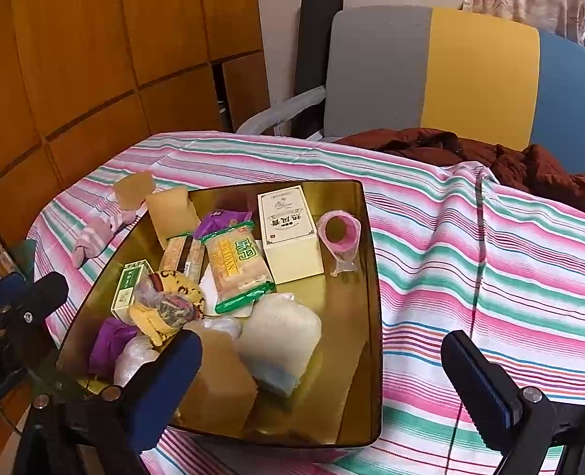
<question>For this image, determine the depth of point 455,69. (Unit: centimeters) Return JSON.</question>
<answer>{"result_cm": 69.5}</answer>
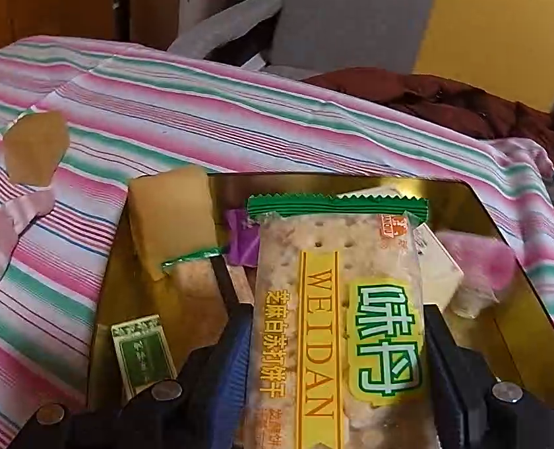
<question>For this image, determine the depth of point 24,330. (Unit: centimeters) Return JSON.</question>
<answer>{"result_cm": 24.1}</answer>
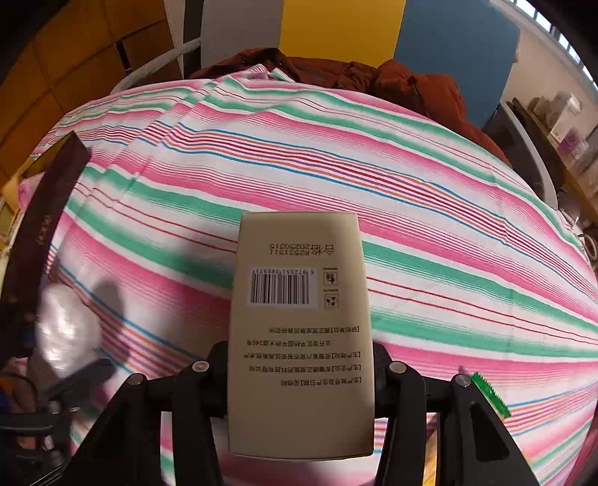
<question>For this image, determine the depth of point 358,174. (Unit: centimeters) Return JSON.</question>
<answer>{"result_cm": 17.3}</answer>
